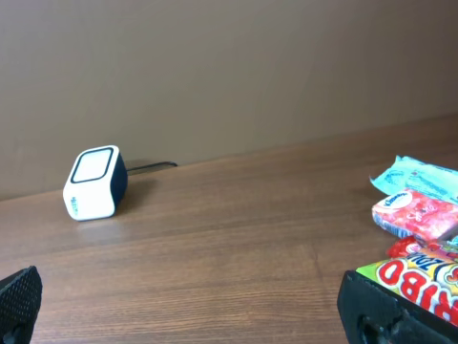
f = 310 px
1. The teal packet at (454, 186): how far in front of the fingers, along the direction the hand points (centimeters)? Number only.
23.4
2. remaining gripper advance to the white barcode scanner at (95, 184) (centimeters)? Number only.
38.5
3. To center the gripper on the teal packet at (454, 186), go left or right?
right
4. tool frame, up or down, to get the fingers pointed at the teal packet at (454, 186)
down
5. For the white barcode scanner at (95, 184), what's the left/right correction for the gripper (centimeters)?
15.9 to the left
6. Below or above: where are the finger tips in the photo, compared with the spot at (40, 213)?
below
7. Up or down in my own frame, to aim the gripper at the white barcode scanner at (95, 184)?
down
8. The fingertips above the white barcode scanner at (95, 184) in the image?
no
